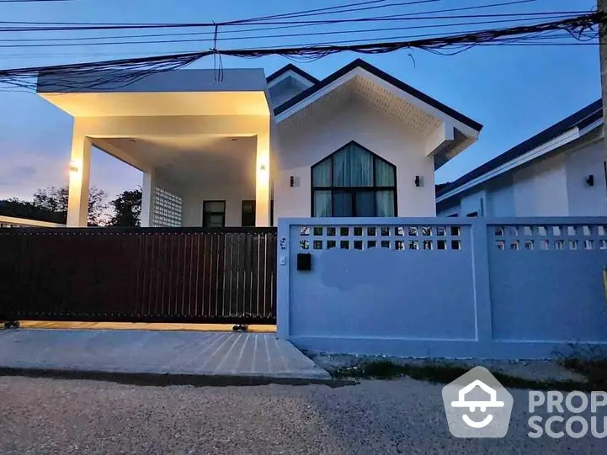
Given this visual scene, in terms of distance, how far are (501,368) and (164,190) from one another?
10507 millimetres

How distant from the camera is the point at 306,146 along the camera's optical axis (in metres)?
8.89

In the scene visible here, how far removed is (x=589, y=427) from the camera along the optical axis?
304 cm

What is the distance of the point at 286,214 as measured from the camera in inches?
344

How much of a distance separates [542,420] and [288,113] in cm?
648

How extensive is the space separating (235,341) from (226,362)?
924mm

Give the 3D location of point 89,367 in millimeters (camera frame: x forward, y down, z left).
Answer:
(4292, 1580, 2424)

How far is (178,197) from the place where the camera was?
1303cm

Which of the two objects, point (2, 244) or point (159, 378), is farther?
point (2, 244)

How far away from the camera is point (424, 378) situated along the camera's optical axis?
4.14 m

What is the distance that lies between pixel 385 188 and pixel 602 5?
4.75 m

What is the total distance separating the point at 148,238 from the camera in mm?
6200

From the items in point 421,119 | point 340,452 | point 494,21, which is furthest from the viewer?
point 421,119

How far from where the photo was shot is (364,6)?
6642 mm

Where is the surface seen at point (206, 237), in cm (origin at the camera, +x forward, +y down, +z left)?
(617, 16, 157)

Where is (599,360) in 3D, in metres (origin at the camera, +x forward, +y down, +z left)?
(4.59, 1.57, -3.47)

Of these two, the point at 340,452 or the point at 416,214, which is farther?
the point at 416,214

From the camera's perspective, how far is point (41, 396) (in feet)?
11.3

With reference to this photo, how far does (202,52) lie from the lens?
5937 millimetres

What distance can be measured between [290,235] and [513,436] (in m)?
3.40

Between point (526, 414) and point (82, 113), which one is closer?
point (526, 414)

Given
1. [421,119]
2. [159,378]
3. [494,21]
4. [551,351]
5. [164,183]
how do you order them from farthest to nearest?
[164,183], [421,119], [494,21], [551,351], [159,378]

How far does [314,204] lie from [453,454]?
21.6 ft
